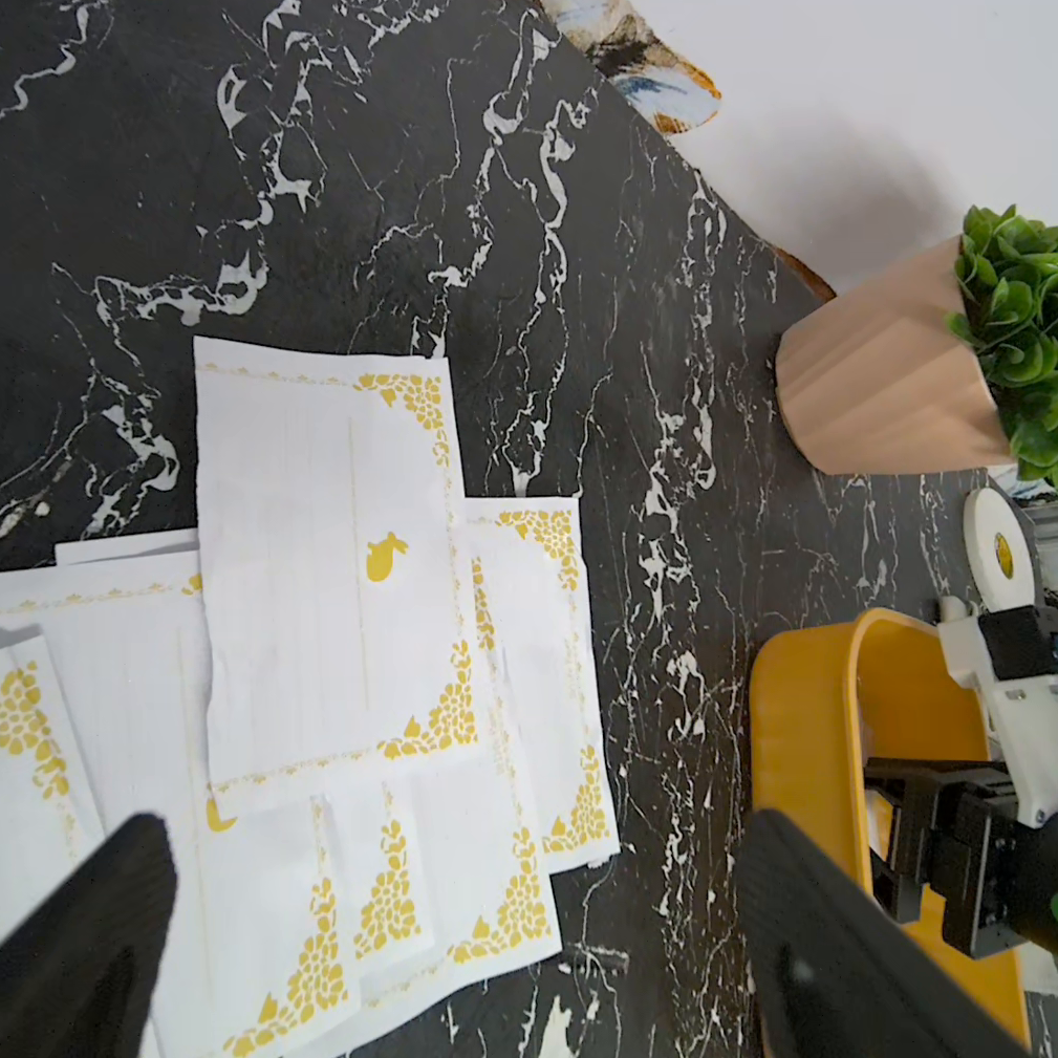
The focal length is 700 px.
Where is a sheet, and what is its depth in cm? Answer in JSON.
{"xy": [519, 534], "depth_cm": 31.1}
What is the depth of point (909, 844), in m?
0.32
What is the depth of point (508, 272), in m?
0.35
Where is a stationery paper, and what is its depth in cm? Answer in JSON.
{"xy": [330, 499], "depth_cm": 25.2}
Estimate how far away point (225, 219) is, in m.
0.27
